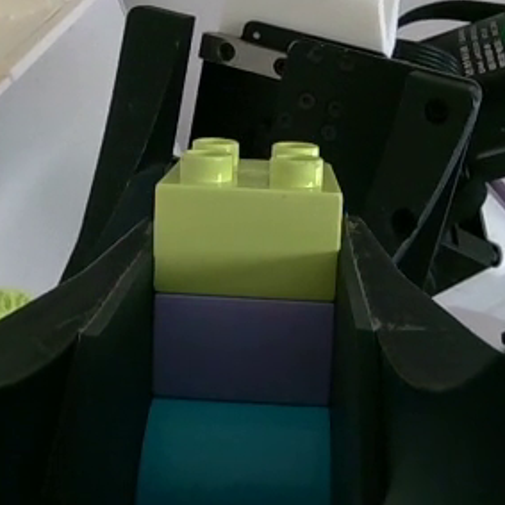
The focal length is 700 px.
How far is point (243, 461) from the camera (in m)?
0.11
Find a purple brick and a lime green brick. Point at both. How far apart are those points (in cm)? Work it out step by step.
Purple brick: at (232, 350), depth ≈ 11.8 cm
Lime green brick: at (248, 229), depth ≈ 11.8 cm
Difference in the image plane ≈ 2.1 cm
Depth difference = 11.8 - 11.8 = 0.0 cm
Distance = sqrt(difference in the image plane^2 + depth difference^2) = sqrt(2.1^2 + 0.0^2) = 2.1 cm
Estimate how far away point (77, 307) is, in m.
0.09
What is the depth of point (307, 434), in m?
0.11
